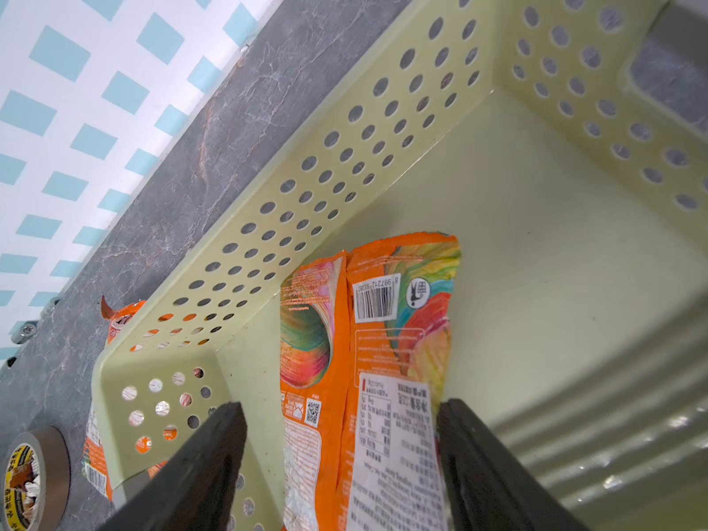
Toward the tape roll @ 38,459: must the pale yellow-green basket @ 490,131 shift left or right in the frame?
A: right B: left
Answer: B
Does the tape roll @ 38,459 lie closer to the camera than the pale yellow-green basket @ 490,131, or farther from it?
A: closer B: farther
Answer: B
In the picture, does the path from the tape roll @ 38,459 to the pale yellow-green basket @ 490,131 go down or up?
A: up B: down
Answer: A
